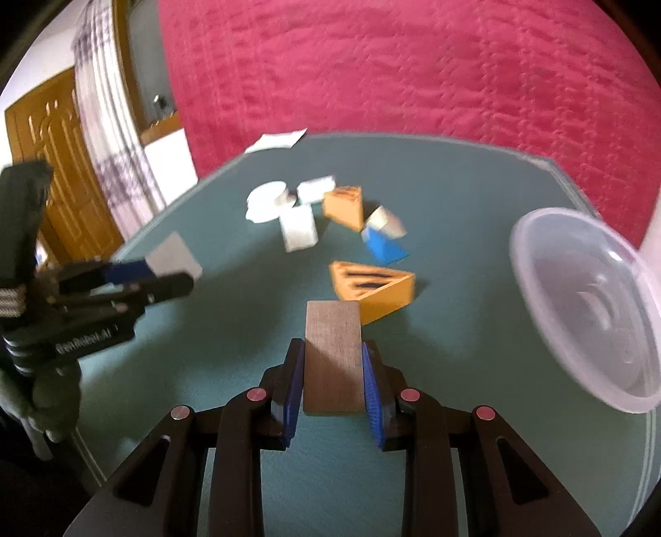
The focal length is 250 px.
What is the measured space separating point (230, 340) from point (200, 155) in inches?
37.30

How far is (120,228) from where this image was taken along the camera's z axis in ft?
5.797

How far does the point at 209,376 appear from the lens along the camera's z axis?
6.27 inches

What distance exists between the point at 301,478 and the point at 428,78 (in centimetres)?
69.7

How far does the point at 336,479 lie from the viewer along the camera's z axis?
0.344 feet

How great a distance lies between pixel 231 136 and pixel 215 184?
0.415 meters

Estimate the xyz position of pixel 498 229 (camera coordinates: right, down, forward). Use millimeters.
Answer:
(177, -53, 225)

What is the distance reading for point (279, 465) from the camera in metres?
0.113

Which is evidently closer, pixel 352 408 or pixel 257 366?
pixel 352 408

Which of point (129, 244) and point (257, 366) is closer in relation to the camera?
point (257, 366)

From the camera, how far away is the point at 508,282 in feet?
0.579

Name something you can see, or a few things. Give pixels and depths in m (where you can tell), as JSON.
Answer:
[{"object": "plain wooden block", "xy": [333, 326], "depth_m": 0.126}, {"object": "white wedge", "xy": [174, 254], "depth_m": 0.156}, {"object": "orange striped wedge", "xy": [372, 285], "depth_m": 0.164}, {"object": "clear plastic bowl", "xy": [587, 306]}]

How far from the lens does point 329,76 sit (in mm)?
496

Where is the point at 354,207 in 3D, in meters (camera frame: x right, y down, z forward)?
(0.022, -0.070, 0.240)

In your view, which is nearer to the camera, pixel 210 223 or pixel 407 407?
pixel 407 407

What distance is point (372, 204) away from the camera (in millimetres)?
287

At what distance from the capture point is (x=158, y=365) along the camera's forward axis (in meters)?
0.169

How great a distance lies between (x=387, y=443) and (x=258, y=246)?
0.234m
